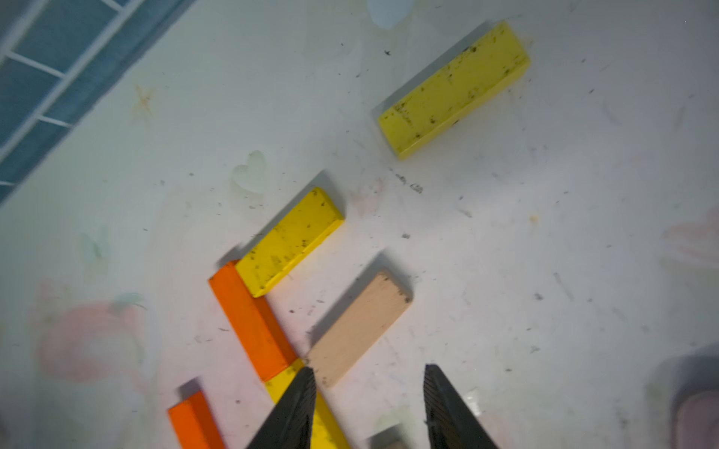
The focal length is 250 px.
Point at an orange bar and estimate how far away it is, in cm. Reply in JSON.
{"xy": [248, 312], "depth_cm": 20.3}
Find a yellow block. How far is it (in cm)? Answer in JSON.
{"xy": [493, 63], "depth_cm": 15.4}
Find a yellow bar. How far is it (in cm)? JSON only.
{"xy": [330, 435], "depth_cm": 18.5}
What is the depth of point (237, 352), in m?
0.226
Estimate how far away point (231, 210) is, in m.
0.224
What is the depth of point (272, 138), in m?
0.211
